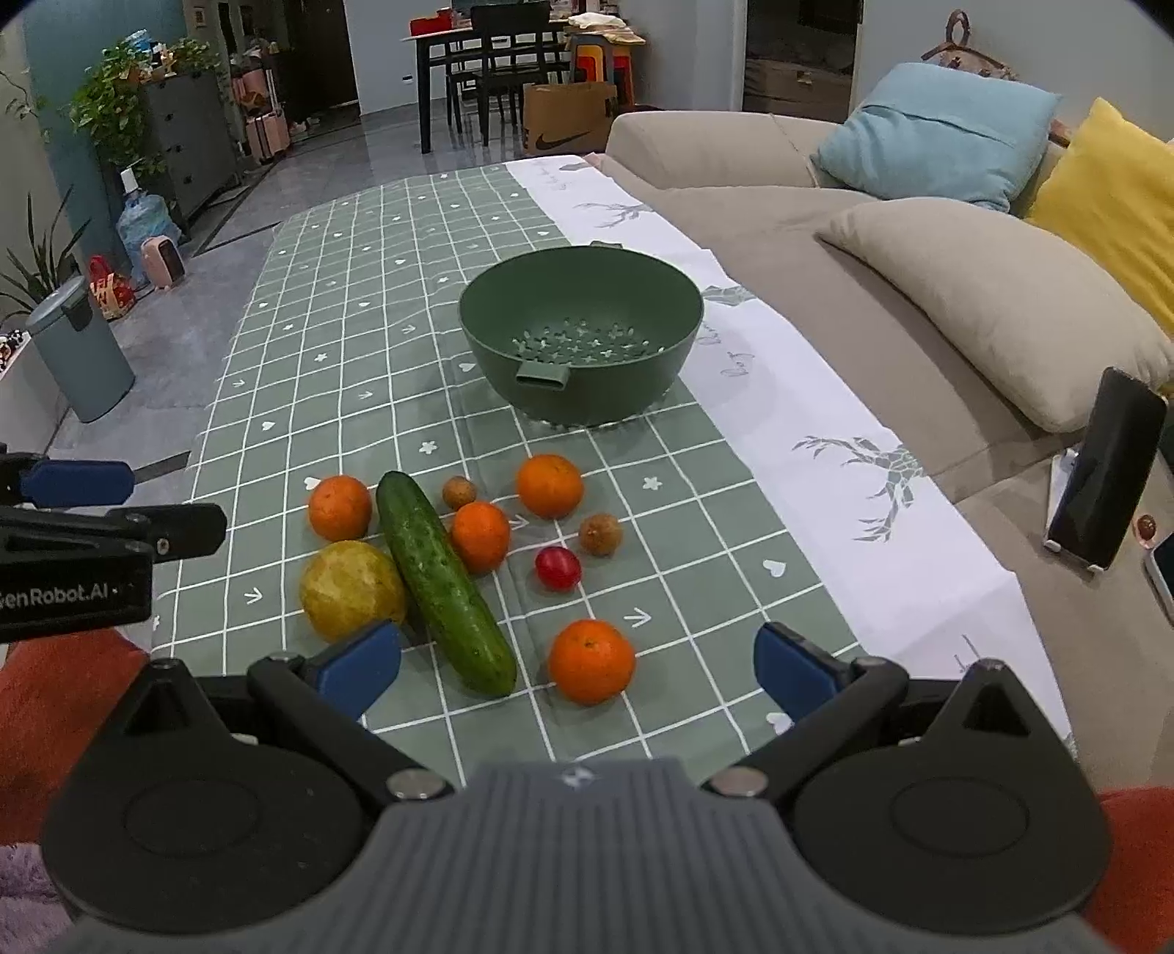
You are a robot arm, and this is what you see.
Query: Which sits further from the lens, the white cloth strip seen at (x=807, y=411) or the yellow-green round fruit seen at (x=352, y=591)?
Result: the white cloth strip
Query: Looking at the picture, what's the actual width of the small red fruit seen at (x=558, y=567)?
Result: 30 mm
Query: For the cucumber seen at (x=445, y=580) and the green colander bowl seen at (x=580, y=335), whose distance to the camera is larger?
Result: the green colander bowl
